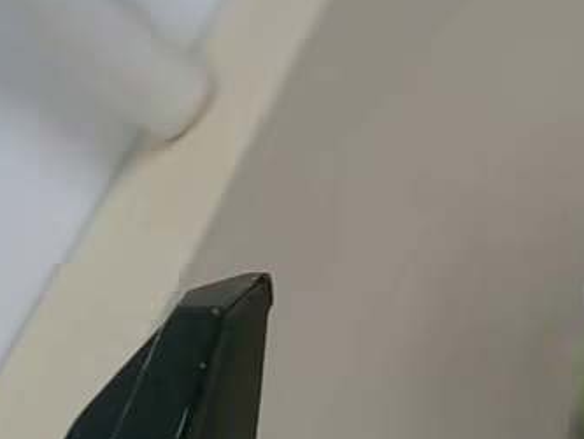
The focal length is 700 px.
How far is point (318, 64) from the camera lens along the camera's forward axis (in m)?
0.486

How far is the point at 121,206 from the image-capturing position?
23.84 inches

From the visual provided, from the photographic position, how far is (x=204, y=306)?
79 millimetres

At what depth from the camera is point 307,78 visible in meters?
0.488

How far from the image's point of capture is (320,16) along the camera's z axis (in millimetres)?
534

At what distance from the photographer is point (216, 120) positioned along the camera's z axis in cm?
56.4

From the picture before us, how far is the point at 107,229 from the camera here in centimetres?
59.8

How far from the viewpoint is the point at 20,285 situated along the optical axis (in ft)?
1.906

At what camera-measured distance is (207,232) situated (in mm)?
462
